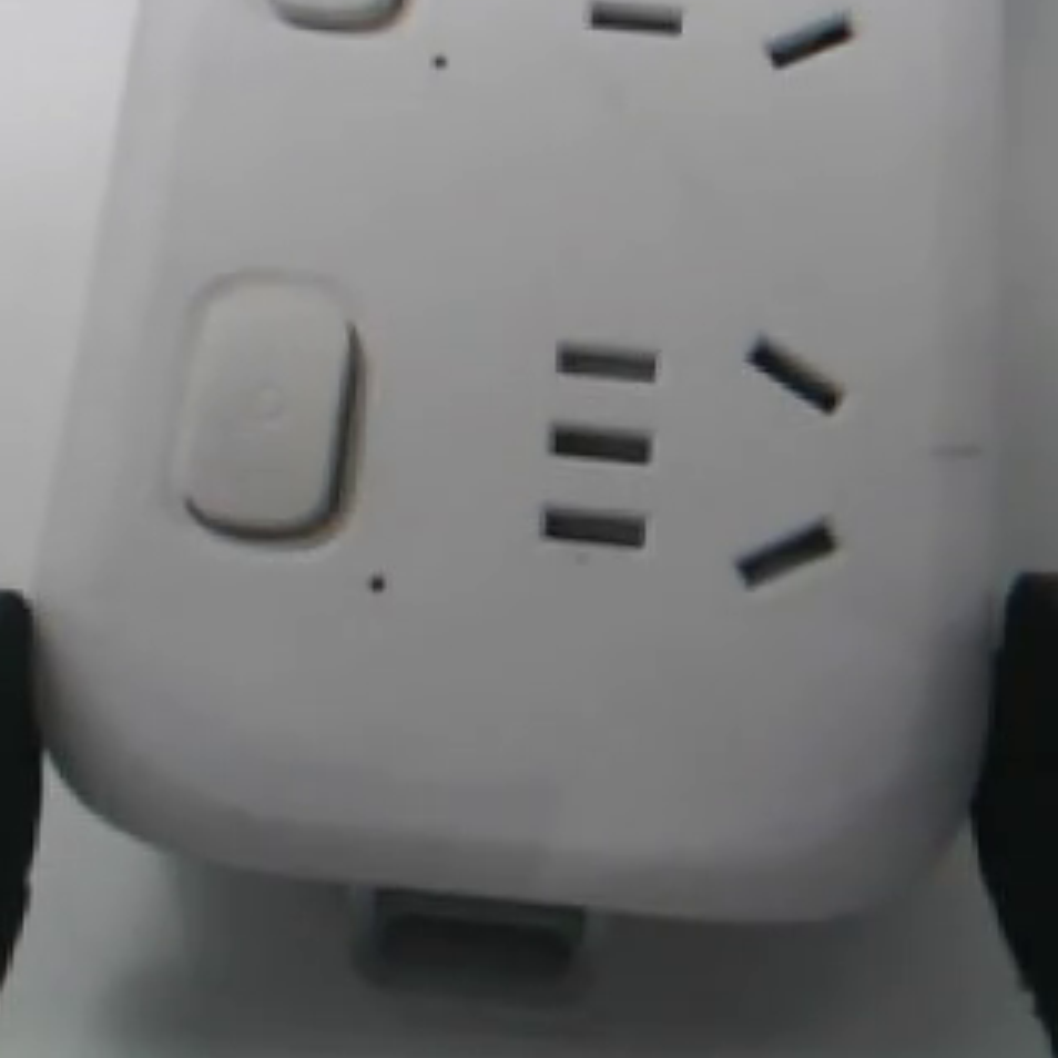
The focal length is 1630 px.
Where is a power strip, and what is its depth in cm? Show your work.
Position in the image: (520, 537)
Opposite edges: (102, 253), (990, 264)
Apparent size = sqrt((990 - 102)^2 + (264 - 253)^2) = 888 px
Actual size: about 6.1 cm
Distance from the camera = focal length * actual size / apparent size = 1630 * 6.1 / 888 = 11.2 cm
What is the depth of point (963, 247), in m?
0.112
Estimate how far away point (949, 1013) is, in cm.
13.5
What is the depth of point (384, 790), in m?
0.100
